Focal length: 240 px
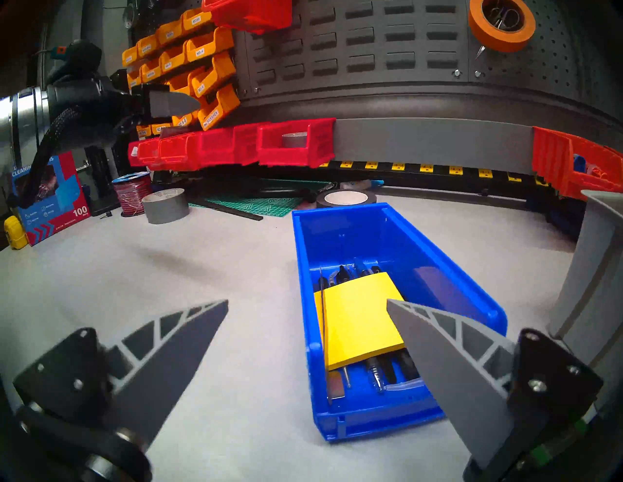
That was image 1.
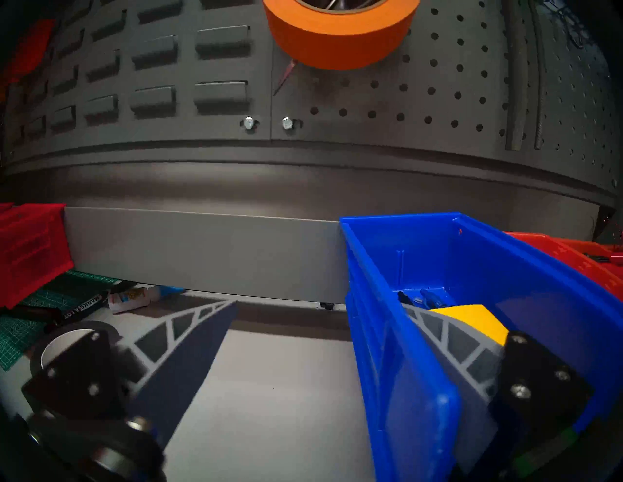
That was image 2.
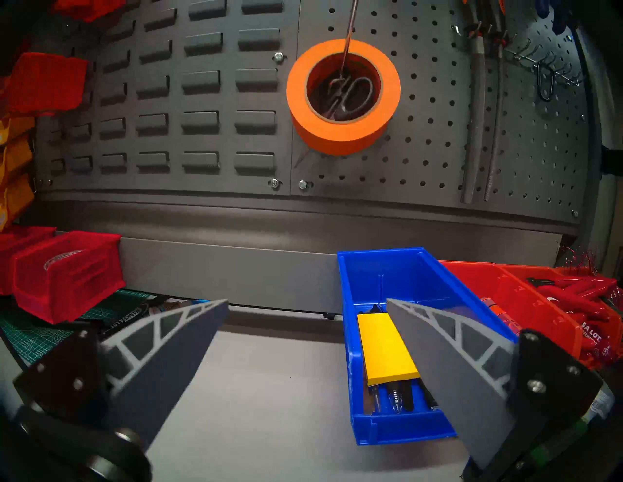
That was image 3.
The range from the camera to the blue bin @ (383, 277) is 29 cm.
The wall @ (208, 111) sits 28 cm from the camera.
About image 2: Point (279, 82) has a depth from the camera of 20 cm.
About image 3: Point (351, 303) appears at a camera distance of 18 cm.
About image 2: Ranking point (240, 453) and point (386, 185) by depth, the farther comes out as point (386, 185).
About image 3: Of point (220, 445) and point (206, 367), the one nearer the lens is point (220, 445).
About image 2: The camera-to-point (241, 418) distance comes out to 19 cm.
